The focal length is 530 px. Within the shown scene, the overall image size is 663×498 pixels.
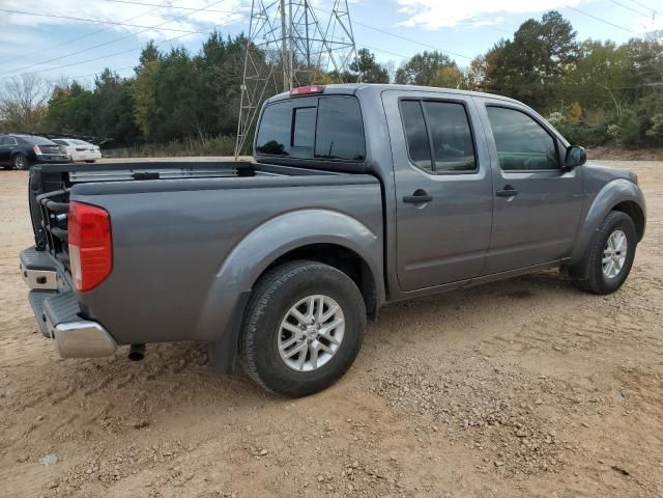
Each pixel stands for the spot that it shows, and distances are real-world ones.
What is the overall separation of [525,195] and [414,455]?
2370 millimetres

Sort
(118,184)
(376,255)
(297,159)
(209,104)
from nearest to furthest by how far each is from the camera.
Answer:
(118,184)
(376,255)
(297,159)
(209,104)

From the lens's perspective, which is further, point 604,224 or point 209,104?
point 209,104

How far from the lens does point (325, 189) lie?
10.4 ft

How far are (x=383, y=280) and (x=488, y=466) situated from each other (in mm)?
1343

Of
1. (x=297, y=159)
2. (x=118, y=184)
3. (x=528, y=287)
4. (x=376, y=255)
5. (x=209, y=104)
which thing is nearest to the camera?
(x=118, y=184)

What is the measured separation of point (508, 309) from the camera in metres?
4.73

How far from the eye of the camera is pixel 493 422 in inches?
116

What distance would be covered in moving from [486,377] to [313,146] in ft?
6.72

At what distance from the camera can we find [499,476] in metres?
2.51

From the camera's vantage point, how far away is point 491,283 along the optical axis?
546cm

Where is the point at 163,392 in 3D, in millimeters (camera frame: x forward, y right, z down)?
(3316, -1050, 895)

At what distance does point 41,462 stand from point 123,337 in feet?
2.41

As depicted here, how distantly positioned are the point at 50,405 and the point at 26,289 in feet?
8.93

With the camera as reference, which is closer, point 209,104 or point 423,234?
point 423,234

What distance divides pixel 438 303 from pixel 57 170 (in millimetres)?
3347

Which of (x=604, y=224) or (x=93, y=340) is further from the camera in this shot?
(x=604, y=224)

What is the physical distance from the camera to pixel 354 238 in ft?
10.7

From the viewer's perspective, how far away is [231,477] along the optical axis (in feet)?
8.29

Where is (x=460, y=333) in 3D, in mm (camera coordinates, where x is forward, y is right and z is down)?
(4219, 1024, 670)

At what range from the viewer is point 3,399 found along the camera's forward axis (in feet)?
10.6

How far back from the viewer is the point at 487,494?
239 cm

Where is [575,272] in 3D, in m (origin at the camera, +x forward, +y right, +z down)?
(4.91, 2.26, 0.22)
